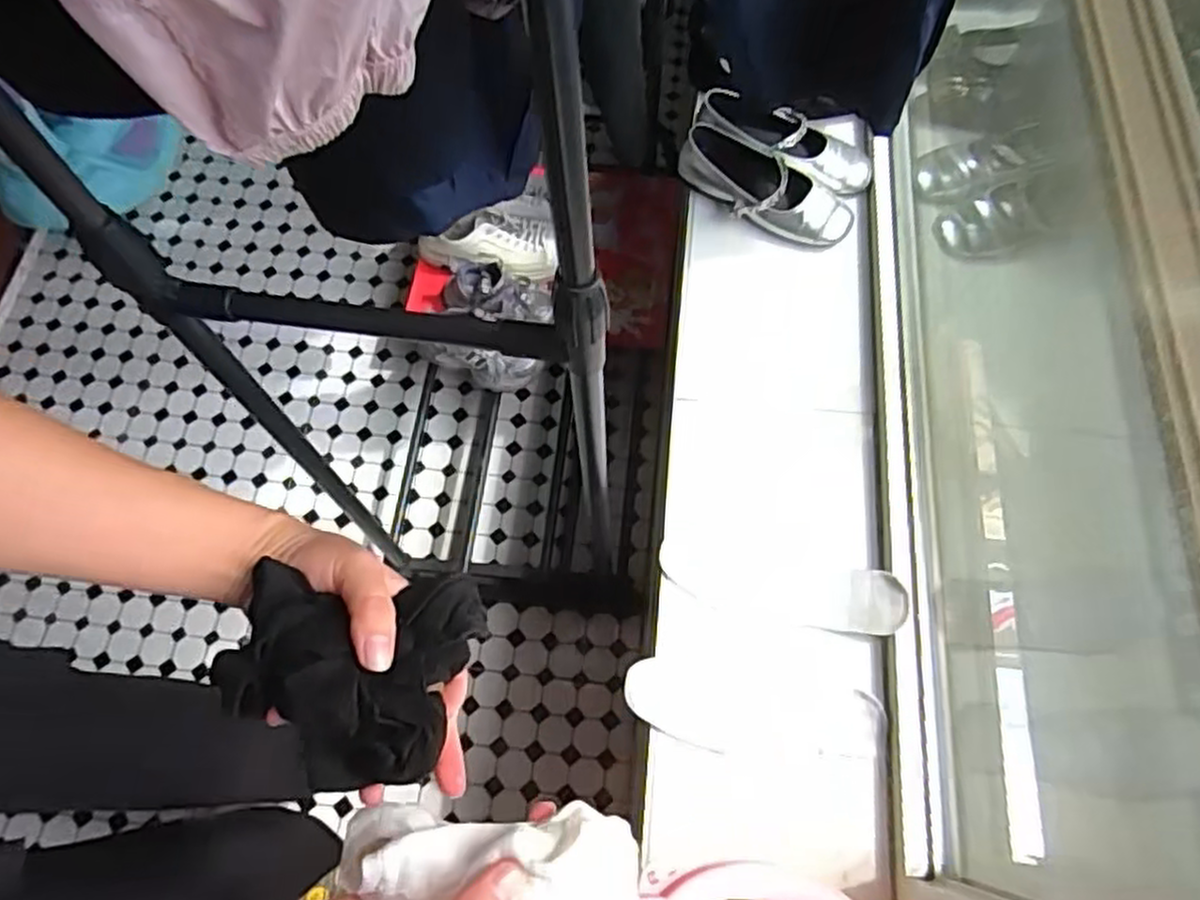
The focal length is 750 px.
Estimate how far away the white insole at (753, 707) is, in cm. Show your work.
Edge pixels: (623, 689), (881, 739)
Real size across the view ≈ 25.4 cm
Apparent size = √((881 − 623)² + (739 − 689)²) = 263 px
Depth = focal length × real size ÷ apparent size = 750 × 25.4 ÷ 263 = 72.4 cm
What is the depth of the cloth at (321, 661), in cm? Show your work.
Edge pixels: (211, 663), (469, 663)
Real size across the view ≈ 12.3 cm
Apparent size = 469 − 211 = 258 px
Depth = focal length × real size ÷ apparent size = 750 × 12.3 ÷ 258 = 35.8 cm
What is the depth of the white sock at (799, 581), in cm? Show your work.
Edge pixels: (660, 568), (908, 611)
Real size across the view ≈ 25.6 cm
Apparent size = √((908 − 660)² + (611 − 568)²) = 252 px
Depth = focal length × real size ÷ apparent size = 750 × 25.6 ÷ 252 = 76.2 cm
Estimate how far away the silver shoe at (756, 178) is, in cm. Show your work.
Edge pixels: (683, 142), (845, 238)
Real size across the view ≈ 23.4 cm
Apparent size = √((845 − 683)² + (238 − 142)²) = 188 px
Depth = focal length × real size ÷ apparent size = 750 × 23.4 ÷ 188 = 93.4 cm
